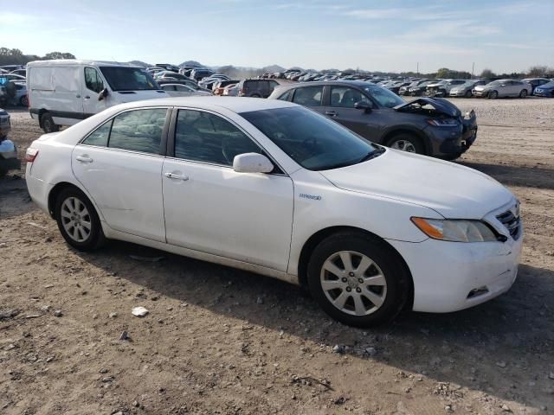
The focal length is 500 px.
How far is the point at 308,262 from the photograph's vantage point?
3.71 metres

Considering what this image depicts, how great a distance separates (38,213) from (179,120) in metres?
3.26

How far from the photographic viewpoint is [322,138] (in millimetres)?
4305

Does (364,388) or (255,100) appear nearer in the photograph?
(364,388)

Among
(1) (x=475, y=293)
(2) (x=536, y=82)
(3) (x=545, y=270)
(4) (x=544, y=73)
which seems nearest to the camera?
(1) (x=475, y=293)

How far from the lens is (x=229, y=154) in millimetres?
4027

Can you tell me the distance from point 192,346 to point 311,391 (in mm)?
940

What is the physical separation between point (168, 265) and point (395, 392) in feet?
8.62

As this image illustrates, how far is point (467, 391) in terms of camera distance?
9.61 ft

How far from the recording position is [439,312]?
333 cm

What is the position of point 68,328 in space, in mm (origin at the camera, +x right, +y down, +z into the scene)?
(-1548, 904, 3684)

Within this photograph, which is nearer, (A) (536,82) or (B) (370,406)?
(B) (370,406)

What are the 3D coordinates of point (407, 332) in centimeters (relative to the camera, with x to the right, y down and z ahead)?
(94, 90, 356)

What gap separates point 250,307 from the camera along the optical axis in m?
3.99

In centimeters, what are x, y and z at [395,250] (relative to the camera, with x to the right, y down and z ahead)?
(79, 29, 332)

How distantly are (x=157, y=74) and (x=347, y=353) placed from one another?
34.5m

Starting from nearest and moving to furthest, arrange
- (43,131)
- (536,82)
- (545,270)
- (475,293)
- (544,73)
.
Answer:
(475,293)
(545,270)
(43,131)
(536,82)
(544,73)

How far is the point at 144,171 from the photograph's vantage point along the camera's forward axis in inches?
171

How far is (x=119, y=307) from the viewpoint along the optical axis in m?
4.01

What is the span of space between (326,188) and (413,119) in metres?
6.07

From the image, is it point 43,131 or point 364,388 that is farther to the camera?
point 43,131

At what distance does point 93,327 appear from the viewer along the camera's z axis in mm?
3705

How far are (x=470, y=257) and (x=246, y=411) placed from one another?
5.59ft
